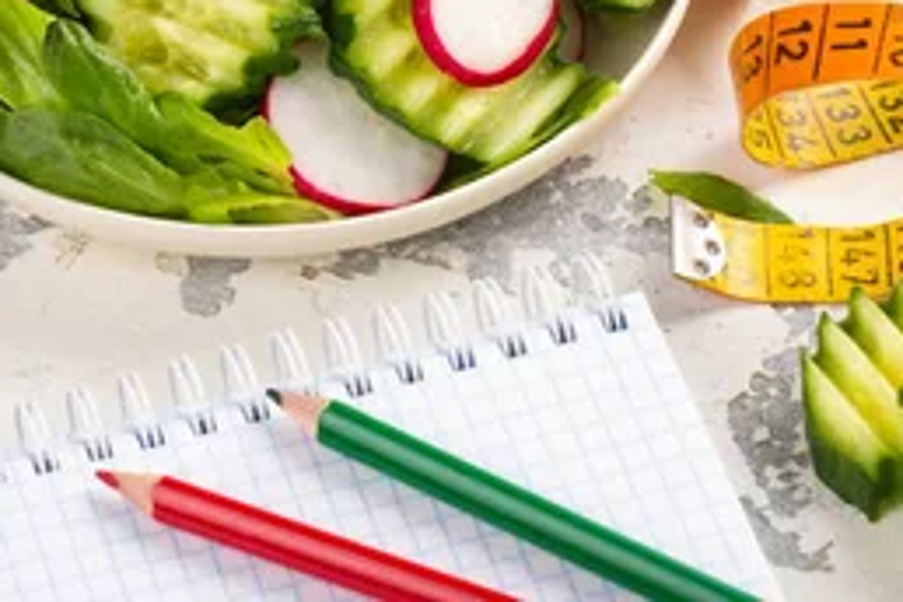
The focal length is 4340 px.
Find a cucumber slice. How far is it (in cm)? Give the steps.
Position in the image: (435, 92)
Opposite edges: (330, 26), (565, 127)
Span in the image = sqrt((565 - 330)^2 + (127 - 26)^2) = 256 px
Actual span: about 5.2 cm
Depth = focal length * actual span / span in the image = 4340 * 5.2 / 256 = 88.2 cm
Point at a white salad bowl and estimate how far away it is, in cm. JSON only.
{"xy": [145, 232], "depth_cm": 88.7}
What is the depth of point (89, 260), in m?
0.92
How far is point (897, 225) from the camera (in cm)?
89.3
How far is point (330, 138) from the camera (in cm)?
89.0
